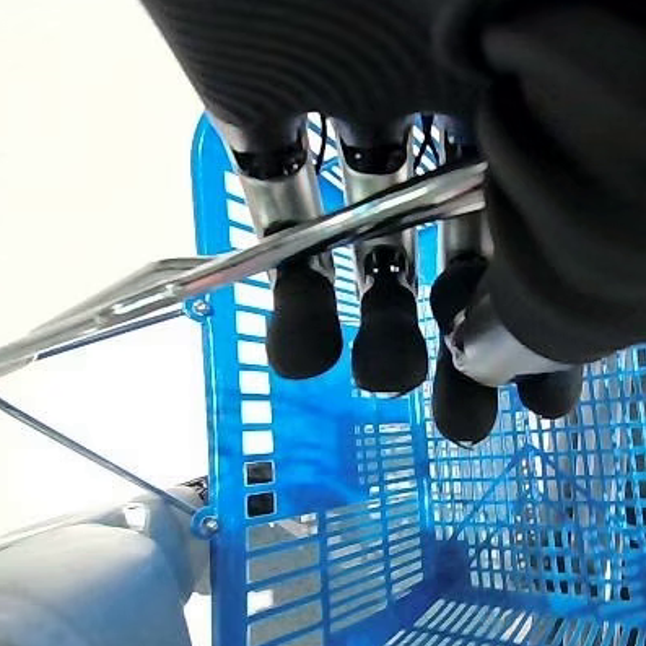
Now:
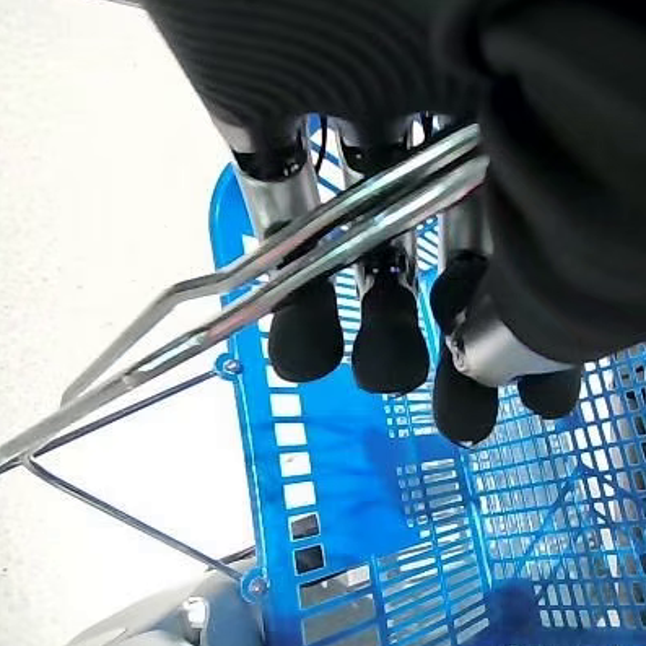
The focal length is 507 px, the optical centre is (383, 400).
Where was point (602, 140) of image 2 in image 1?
on the gripper
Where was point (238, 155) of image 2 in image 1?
on the gripper
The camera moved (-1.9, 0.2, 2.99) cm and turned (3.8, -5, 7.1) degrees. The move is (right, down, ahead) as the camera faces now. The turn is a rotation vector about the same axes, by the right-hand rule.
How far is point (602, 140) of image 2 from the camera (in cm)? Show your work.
In image 1: it moves with the camera, so can't triangulate
Estimated depth: about 5.4 cm
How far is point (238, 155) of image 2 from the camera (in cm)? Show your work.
In image 1: it moves with the camera, so can't triangulate
Estimated depth: about 11.5 cm
